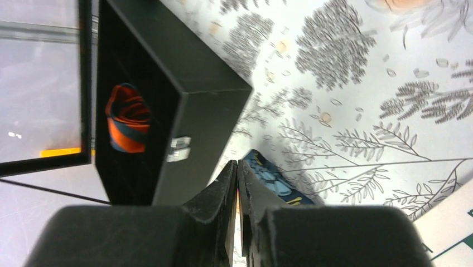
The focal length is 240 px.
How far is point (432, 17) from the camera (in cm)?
13.2
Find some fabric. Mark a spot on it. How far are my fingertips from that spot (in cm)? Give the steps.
Where the fingertips would meet: pixel (237, 165), depth ≈ 14.9 cm
Fabric: pixel (127, 112), depth ≈ 31.5 cm
Forward = object depth - fingertip depth = 31.5 - 14.9 = 16.6 cm
Right of the fingertips ≈ -14.5 cm
Down from the fingertips ≈ -4.9 cm
Distance = √(forward² + right² + down²) = √(16.6² + (-14.5)² + (-4.9)²) = 22.6 cm
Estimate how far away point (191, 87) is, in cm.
19.7
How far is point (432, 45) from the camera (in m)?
0.133
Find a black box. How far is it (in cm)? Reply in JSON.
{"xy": [155, 57], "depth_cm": 21.3}
